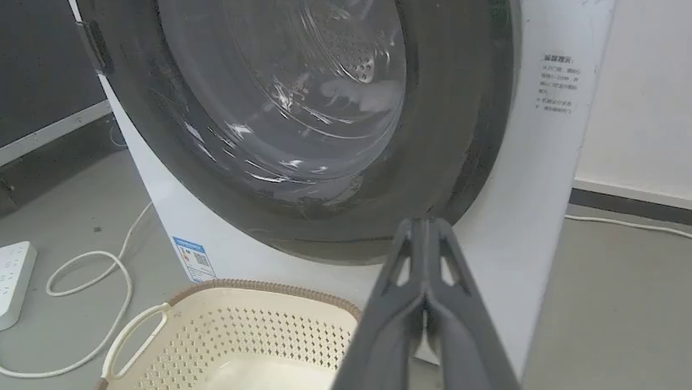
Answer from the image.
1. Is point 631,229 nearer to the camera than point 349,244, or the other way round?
point 349,244
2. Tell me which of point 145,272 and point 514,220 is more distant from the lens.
point 145,272
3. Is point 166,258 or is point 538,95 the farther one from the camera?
point 166,258
